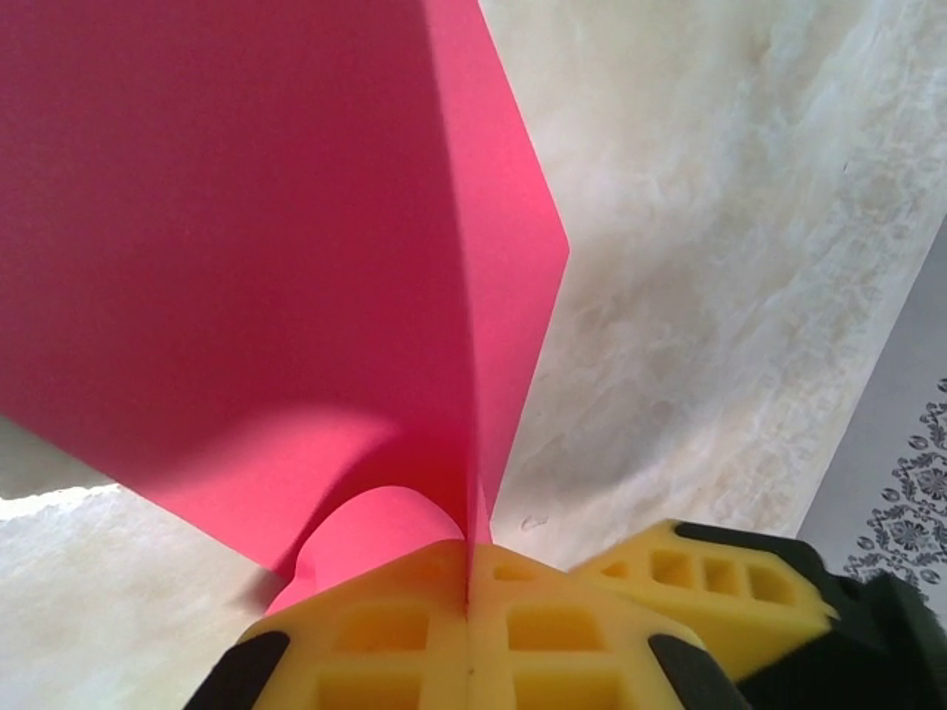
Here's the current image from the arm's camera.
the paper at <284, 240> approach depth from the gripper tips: 0.019 m
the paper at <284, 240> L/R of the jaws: left
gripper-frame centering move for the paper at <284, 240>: left 0.029 m, up 0.049 m
